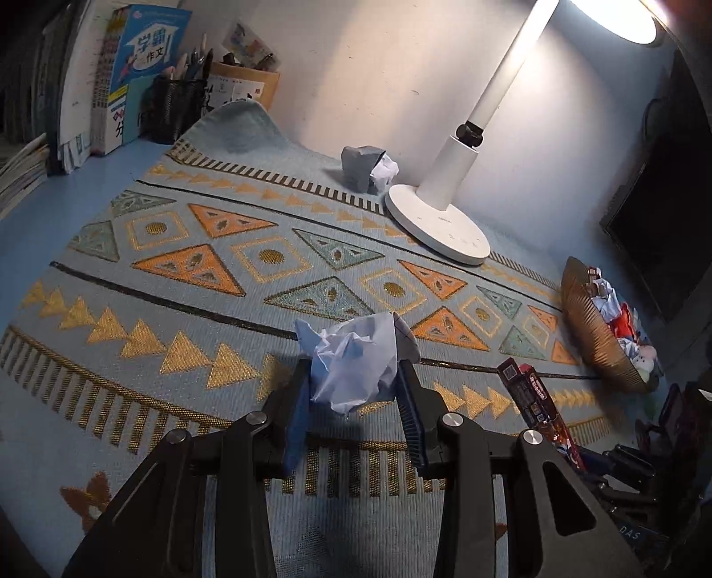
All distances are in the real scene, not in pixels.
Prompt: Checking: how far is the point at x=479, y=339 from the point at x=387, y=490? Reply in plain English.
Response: The straight-line distance between the point at x=479, y=339 and the point at x=387, y=490 is 0.158 m.

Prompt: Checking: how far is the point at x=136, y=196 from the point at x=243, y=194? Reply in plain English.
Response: The straight-line distance between the point at x=136, y=196 and the point at x=243, y=194 is 0.112 m.

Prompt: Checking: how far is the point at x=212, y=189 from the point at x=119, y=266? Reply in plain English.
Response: The straight-line distance between the point at x=212, y=189 and the point at x=119, y=266 is 0.130 m.

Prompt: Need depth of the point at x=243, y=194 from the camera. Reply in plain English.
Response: Looking through the camera, the point at x=243, y=194 is about 0.242 m away.

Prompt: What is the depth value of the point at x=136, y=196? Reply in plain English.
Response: The camera sees the point at x=136, y=196 at a depth of 0.184 m.

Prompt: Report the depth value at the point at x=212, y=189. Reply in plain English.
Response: The scene depth at the point at x=212, y=189 is 0.231 m.

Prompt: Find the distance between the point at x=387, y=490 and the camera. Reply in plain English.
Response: The scene depth at the point at x=387, y=490 is 0.113 m.

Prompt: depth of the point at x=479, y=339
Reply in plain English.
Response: Relative to the camera, the point at x=479, y=339 sits at a depth of 0.223 m.

